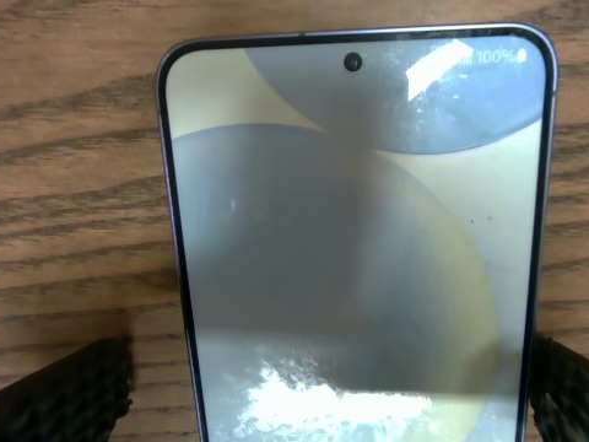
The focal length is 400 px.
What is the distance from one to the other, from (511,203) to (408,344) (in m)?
0.039

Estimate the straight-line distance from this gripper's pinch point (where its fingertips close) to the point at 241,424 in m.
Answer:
0.025

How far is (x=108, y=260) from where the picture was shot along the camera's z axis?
95 mm

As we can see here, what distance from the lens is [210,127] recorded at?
3.30 inches

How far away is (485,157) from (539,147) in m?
0.012

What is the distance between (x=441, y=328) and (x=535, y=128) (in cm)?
4.8

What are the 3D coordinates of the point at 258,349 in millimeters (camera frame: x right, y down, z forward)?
(-8, 30, 95)

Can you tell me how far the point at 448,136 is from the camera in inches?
3.16

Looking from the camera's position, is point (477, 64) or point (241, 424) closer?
point (477, 64)

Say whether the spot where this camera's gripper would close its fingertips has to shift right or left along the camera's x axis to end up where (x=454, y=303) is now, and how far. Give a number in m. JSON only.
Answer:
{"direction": "right", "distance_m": 0.032}

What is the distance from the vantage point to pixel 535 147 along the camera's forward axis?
8.0 cm

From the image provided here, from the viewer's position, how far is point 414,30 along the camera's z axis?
78 millimetres

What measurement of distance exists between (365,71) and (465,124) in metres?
0.023

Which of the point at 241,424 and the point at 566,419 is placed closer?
the point at 566,419

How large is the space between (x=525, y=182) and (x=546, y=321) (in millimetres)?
35

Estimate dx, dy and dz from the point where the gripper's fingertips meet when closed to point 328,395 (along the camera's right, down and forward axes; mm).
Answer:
(3, 9, 1)

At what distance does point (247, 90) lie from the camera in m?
0.081

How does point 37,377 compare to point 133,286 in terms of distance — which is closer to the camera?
point 37,377

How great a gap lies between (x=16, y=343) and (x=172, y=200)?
5.5 cm

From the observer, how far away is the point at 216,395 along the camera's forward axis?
9.9 cm

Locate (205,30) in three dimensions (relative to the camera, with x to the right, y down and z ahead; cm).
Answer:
(-1.8, -3.9, 8.2)

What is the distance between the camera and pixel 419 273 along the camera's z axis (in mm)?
88

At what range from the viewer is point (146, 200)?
0.298 feet

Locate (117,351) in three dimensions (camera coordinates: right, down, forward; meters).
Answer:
(-0.042, 0.031, 0.096)
